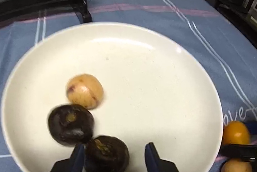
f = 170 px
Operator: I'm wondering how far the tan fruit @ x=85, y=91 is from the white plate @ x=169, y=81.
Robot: 120 mm
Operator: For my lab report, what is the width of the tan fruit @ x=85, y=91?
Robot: 43 mm
